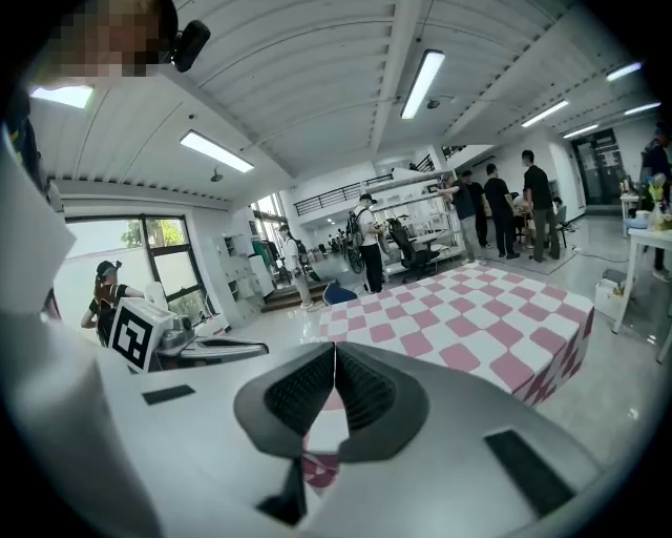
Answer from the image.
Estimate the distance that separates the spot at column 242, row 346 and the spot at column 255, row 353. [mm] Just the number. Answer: 20
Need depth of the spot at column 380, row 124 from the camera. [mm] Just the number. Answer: 2081
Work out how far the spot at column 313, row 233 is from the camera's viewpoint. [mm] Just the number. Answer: 4776
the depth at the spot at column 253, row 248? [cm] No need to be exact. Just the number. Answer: 371
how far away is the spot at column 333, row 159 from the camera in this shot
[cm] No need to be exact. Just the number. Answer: 318
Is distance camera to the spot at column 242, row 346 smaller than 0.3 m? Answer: yes
